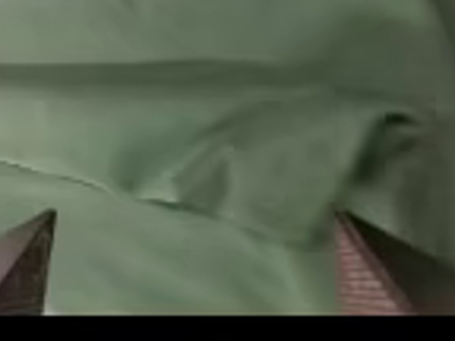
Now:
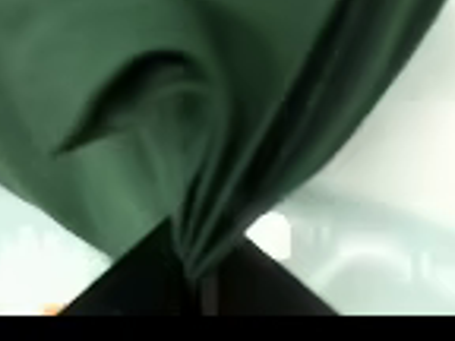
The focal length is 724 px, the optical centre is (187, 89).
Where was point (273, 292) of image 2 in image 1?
on the gripper
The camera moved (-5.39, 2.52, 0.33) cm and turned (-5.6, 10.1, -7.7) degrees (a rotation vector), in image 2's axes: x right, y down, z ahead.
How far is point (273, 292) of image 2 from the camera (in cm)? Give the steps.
In image 1: it moves with the camera, so can't triangulate
Depth by eye ≈ 14.1 cm
